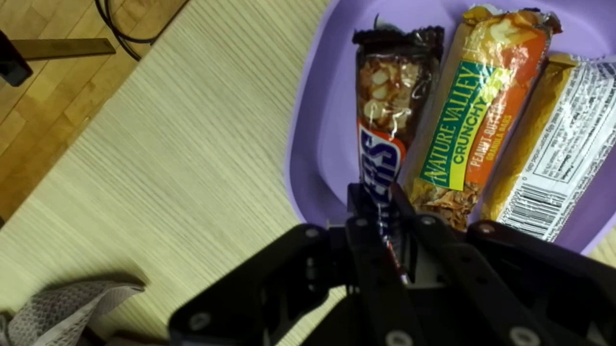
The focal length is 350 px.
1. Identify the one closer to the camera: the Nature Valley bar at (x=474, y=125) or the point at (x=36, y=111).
the Nature Valley bar at (x=474, y=125)
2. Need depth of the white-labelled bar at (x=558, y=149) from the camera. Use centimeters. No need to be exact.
approximately 18 cm
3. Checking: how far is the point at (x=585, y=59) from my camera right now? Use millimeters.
approximately 174 mm
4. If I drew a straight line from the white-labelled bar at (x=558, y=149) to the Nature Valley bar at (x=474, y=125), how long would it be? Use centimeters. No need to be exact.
approximately 5 cm
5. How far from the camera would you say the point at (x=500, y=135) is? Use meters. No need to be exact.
approximately 0.18 m
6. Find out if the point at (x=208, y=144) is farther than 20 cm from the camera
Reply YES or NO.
YES
